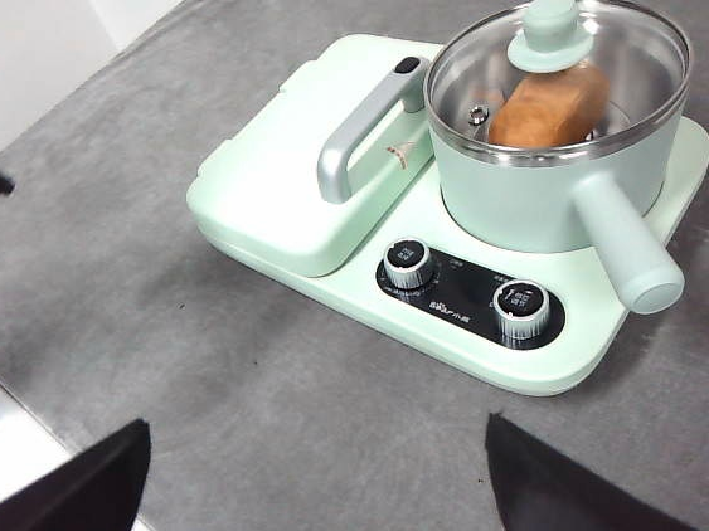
Ignoring left-right and up-down, how far ahead of the fingers along the approach axis is the potato located at x=545, y=107?
=> 10.7 in
For a student exercise: find the displacement, in the gripper frame, from the fingertips to the lid located at x=557, y=76.
=> Right by 5.9 in; up by 2.9 in; forward by 11.1 in
Shift the hand to face the potato located at x=545, y=107: how much over and up or down?
=> Right by 5.6 in; up by 2.2 in
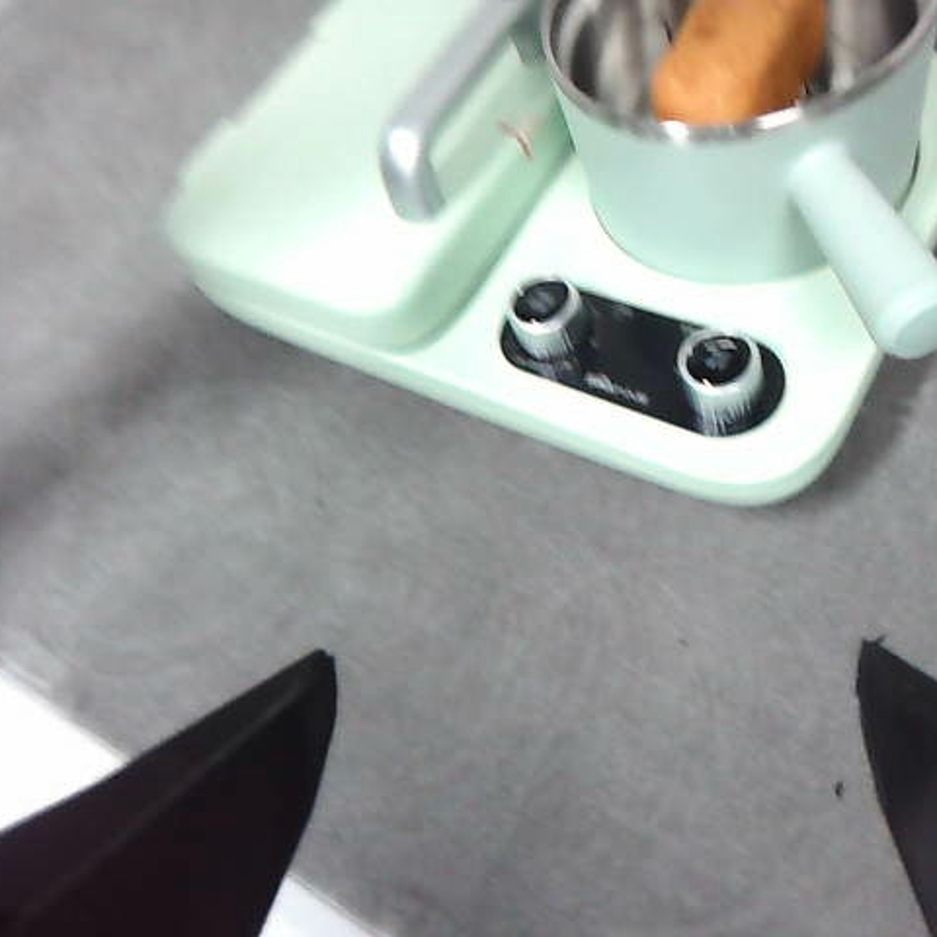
Ignoring left-right and up-down, how far ahead of the fingers along the approach axis is the potato located at x=740, y=59?
=> 10.8 in
Shift the hand to face the potato located at x=740, y=59: how much over and up or down?
=> Right by 2.2 in; up by 3.7 in
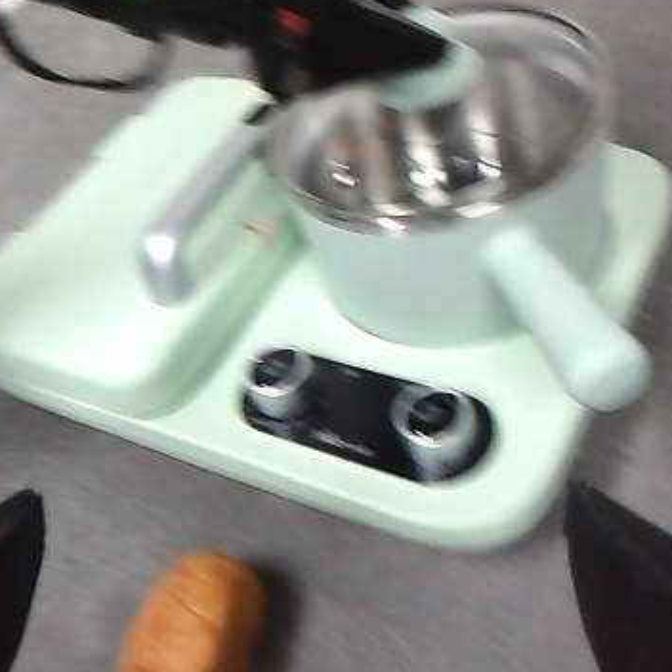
Ignoring left-right and up-down, how far ahead of the fingers along the approach axis is the potato?
=> 7.2 in
Shift the hand to face the potato: how much over and up or down?
=> Left by 1.9 in; down by 7.7 in
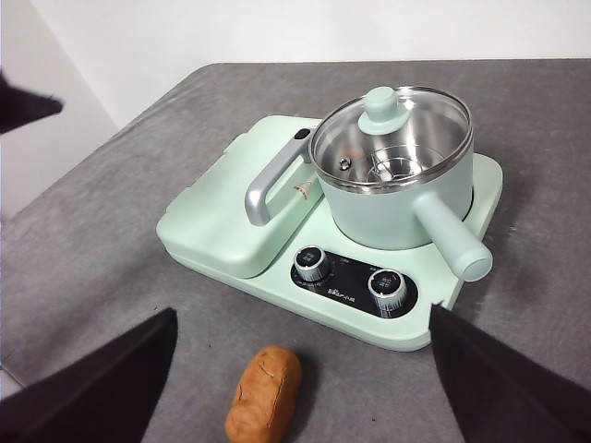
Ignoring left-right and up-down, how far ahead of the fingers along the approach axis is the potato?
=> 7.2 in
Shift the hand to face the potato: how much over and up or down?
=> Left by 1.3 in; down by 7.9 in
